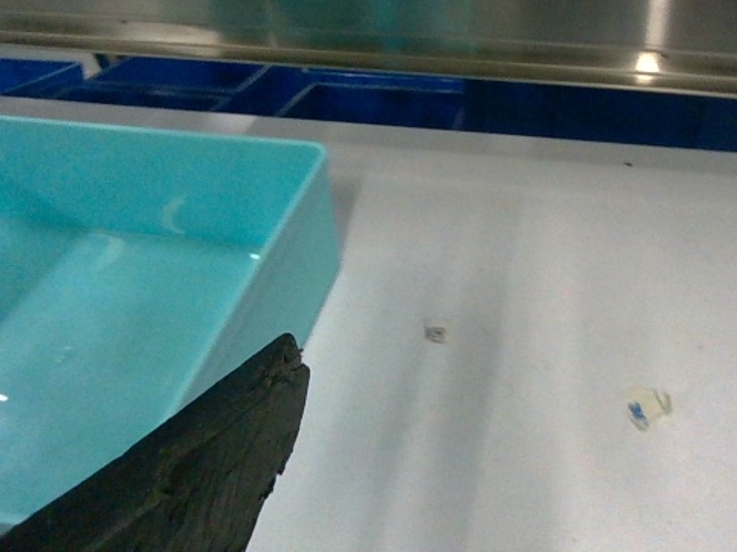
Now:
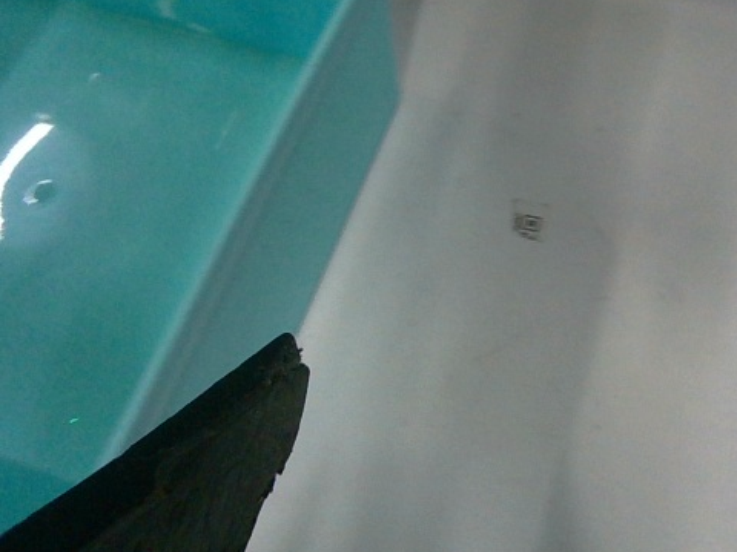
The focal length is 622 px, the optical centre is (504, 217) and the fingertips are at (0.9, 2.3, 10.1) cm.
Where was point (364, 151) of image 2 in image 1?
[315, 297]
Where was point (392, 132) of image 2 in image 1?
[334, 288]
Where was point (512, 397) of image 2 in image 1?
[432, 448]
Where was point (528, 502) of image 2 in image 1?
[450, 518]
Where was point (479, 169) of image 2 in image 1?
[399, 303]
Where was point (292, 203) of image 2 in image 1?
[259, 334]
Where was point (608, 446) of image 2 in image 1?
[505, 471]
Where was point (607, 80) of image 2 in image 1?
[484, 239]
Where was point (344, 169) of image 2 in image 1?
[301, 305]
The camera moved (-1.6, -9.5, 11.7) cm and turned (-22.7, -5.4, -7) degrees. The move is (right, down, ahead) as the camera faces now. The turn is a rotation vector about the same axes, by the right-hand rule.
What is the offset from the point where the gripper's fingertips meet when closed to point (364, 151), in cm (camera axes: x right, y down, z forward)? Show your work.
In image 1: (315, 297)
Lens distortion: small
Corrected for the turn = (315, 297) rotated by (22.7, 5.4, 7) degrees = (380, 27)
Parallax in y = 27 − 151 = -124 px
Pixels from centre = 27 − 217 = -190 px
Depth = (focal length × move down − pixels from centre × move ahead) ÷ parallax = (622 × (-9.5) − (-190) × 11.7) ÷ (-124) = (-5909 − (-2223)) ÷ (-124) = -3686 ÷ (-124) = 29.7 cm
Right of the camera = (x − centre x) × depth ÷ focal length = (364 − 504) × 29.7 ÷ 622 = -6.7 cm
Down from the camera = (y − centre y) × depth ÷ focal length = (151 − 217) × 29.7 ÷ 622 = -3.2 cm
Offset = (right, down, depth) − fingertips = (-6.7, -3.2, 29.7) − (0.9, 2.3, 10.1) = (-7.6, -5.5, 19.6) cm
If I closed now, would that point be between the fingertips? no
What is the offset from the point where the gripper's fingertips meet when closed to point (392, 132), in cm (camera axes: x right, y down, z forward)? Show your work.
In image 1: (334, 288)
Lens distortion: small
Corrected for the turn = (334, 288) rotated by (22.7, 5.4, 7) degrees = (399, 19)
Parallax in y = 19 − 132 = -113 px
Pixels from centre = 19 − 217 = -198 px
Depth = (focal length × move down − pixels from centre × move ahead) ÷ parallax = (622 × (-9.5) − (-198) × 11.7) ÷ (-113) = (-5909 − (-2316.6)) ÷ (-113) = -3592.4 ÷ (-113) = 31.8 cm
Right of the camera = (x − centre x) × depth ÷ focal length = (392 − 504) × 31.8 ÷ 622 = -5.7 cm
Down from the camera = (y − centre y) × depth ÷ focal length = (132 − 217) × 31.8 ÷ 622 = -4.3 cm
Offset = (right, down, depth) − fingertips = (-5.7, -4.3, 31.8) − (0.9, 2.3, 10.1) = (-6.6, -6.6, 21.7) cm
If I closed now, would that point be between the fingertips? no
